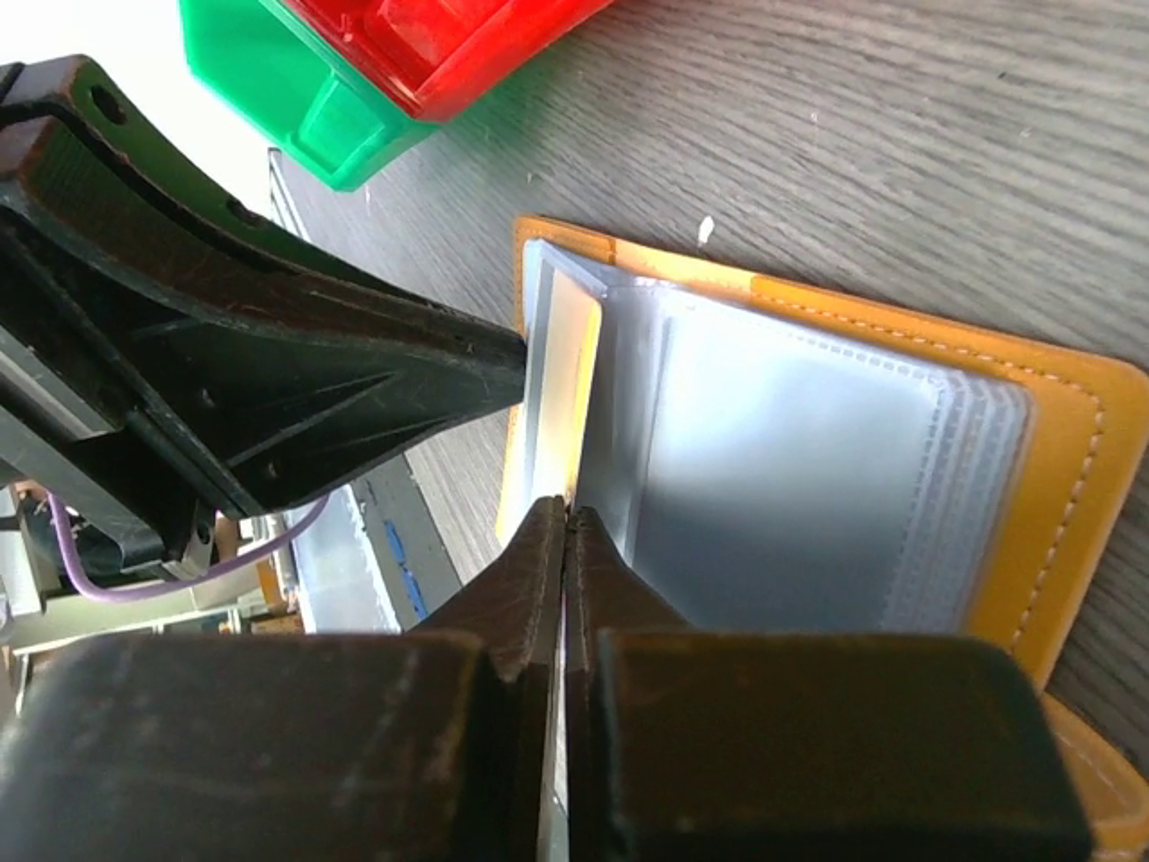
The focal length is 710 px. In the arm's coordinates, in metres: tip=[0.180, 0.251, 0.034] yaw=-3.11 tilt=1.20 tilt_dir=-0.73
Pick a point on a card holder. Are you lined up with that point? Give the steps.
Card holder: at (1047, 422)
Going straight down, the gripper lands at: (650, 502)
Error right in the picture: about 0.084 m
Error up in the picture: about 0.031 m
Picture right, in the arm's axes = (cos(yaw), sin(yaw)) = (cos(-3.11), sin(-3.11)) = (-1.000, -0.032)
Picture up, in the arm's axes = (-sin(yaw), cos(yaw)) = (0.032, -1.000)
Move = error right * picture right + error up * picture up = 0.084 * (-1.000, -0.032) + 0.031 * (0.032, -1.000) = (-0.083, -0.034) m
New position = tip + move = (0.180, 0.251) + (-0.083, -0.034) = (0.097, 0.217) m
Distance to move = sqrt((-0.083)^2 + (-0.034)^2) = 0.090 m
Lined up (within 0.02 m)? 0.090 >= 0.02, so no
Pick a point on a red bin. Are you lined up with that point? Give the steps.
Red bin: at (433, 54)
Going straight down, the gripper lands at: (650, 502)
Error right in the picture: about -0.025 m
Error up in the picture: about 0.096 m
Picture right, in the arm's axes = (cos(yaw), sin(yaw)) = (cos(-3.11), sin(-3.11)) = (-1.000, -0.032)
Picture up, in the arm's axes = (-sin(yaw), cos(yaw)) = (0.032, -1.000)
Move = error right * picture right + error up * picture up = -0.025 * (-1.000, -0.032) + 0.096 * (0.032, -1.000) = (0.028, -0.095) m
New position = tip + move = (0.180, 0.251) + (0.028, -0.095) = (0.208, 0.156) m
Distance to move = sqrt(0.028^2 + (-0.095)^2) = 0.099 m
Lined up (within 0.02 m)? 0.099 >= 0.02, so no
